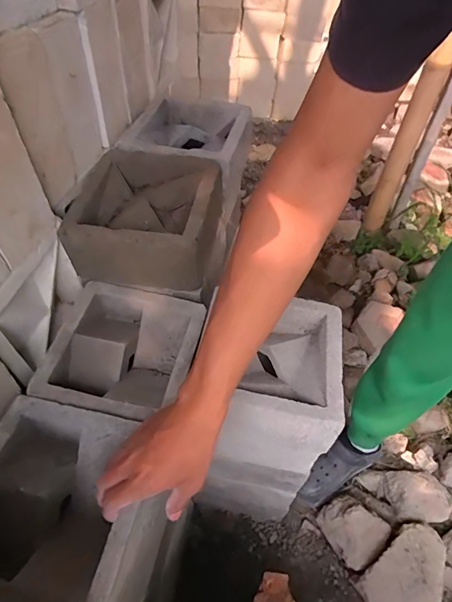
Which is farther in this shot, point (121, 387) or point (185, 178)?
point (185, 178)

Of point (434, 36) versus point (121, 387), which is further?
point (121, 387)

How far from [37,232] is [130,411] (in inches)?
10.31

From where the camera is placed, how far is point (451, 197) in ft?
5.694

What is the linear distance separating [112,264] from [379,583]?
0.775 metres

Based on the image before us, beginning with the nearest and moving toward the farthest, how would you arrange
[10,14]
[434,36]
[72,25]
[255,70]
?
[434,36] < [10,14] < [72,25] < [255,70]

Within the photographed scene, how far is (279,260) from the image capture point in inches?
12.73

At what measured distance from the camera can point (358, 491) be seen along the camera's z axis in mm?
894

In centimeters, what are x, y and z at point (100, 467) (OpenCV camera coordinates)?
(-15.1, 19.9, 45.9)

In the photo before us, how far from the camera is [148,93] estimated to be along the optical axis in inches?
32.31

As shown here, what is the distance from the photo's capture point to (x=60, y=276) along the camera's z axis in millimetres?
610

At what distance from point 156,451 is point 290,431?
0.697 feet

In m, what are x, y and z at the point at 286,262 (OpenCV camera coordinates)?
(0.052, -0.033, 0.327)

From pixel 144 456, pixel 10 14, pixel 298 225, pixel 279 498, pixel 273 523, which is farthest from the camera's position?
pixel 273 523

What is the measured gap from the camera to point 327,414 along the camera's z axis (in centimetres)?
47.8

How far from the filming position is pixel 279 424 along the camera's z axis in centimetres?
49.8

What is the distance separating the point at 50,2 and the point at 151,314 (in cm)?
43.4

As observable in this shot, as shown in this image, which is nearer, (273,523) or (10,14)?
(10,14)

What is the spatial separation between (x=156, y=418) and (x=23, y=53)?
0.452 meters

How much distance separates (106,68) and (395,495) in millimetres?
1040

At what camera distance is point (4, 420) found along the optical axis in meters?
0.465

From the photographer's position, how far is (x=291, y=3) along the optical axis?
5.726 ft

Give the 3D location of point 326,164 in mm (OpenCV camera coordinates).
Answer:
(77, -104, 291)
